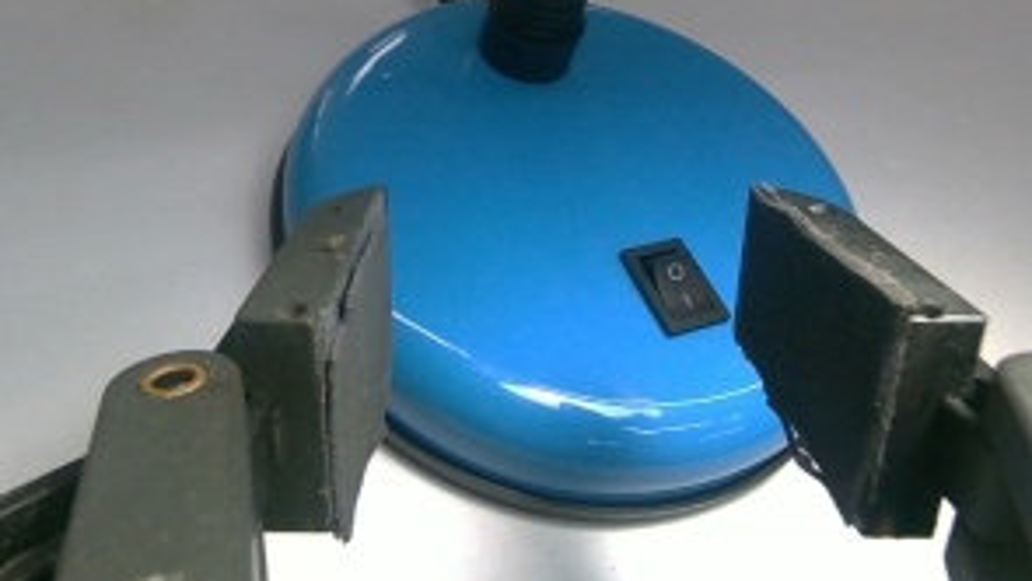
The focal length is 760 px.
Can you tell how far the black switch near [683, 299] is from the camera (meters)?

0.153 meters

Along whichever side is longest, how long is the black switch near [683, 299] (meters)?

0.020 meters

